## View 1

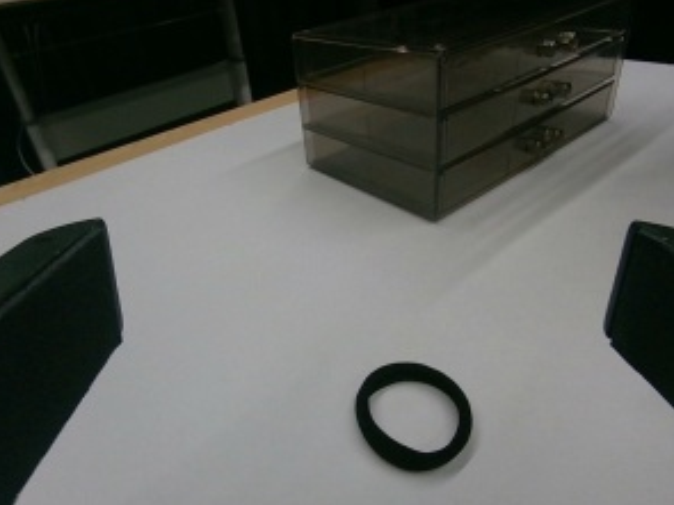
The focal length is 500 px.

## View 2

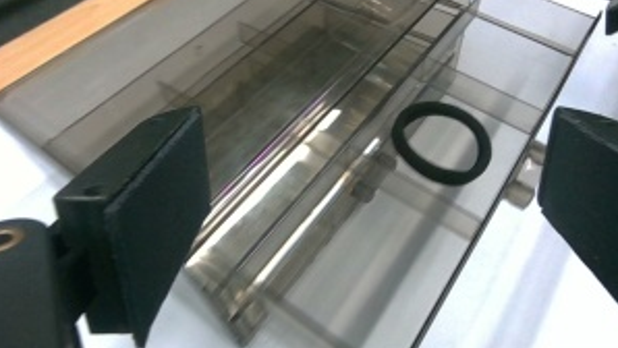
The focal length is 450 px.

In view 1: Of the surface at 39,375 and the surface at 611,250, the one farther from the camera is the surface at 611,250.
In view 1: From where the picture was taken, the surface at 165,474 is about 19 centimeters away.
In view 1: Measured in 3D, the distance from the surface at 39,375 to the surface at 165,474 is 14 centimeters.
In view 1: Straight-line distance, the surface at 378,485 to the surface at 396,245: 15 centimeters.
